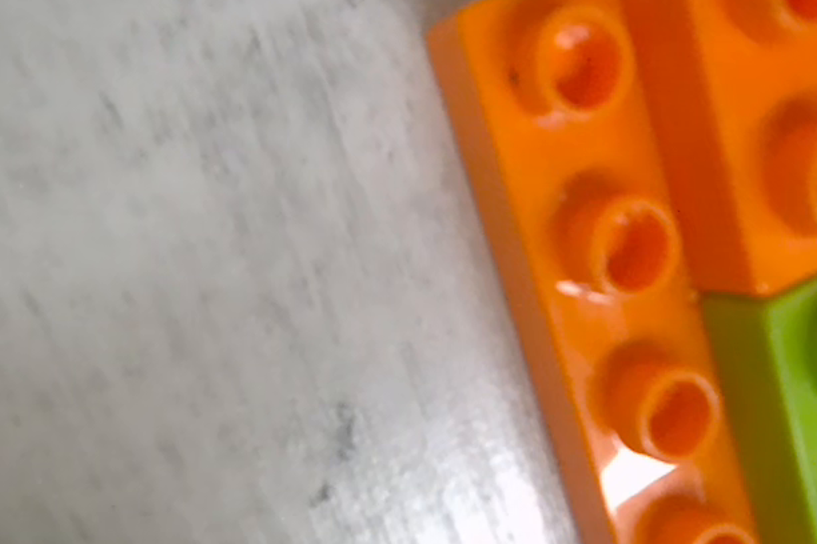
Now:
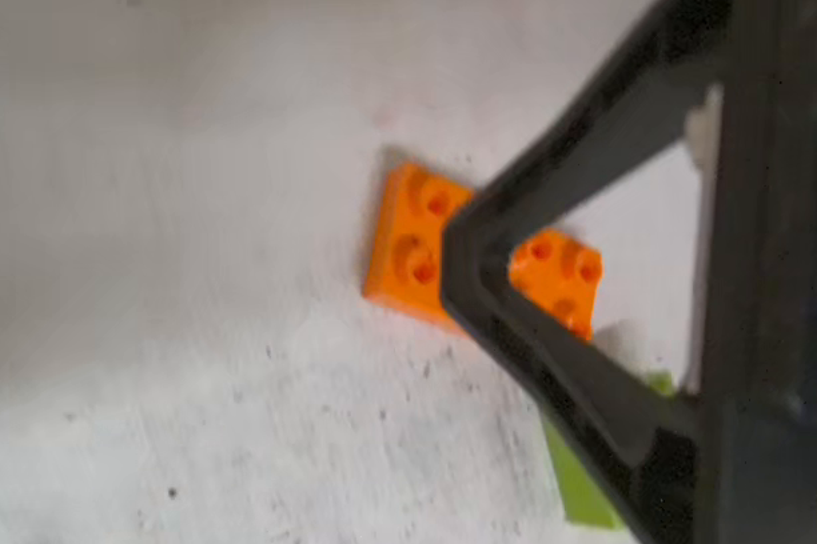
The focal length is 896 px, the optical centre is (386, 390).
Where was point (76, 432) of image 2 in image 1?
out of view
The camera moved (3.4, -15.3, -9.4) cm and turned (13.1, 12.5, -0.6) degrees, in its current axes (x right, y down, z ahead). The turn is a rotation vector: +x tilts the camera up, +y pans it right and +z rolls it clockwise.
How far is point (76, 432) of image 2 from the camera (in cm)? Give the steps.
Match in image 1: out of view, so can't triangulate
Depth: about 18.2 cm
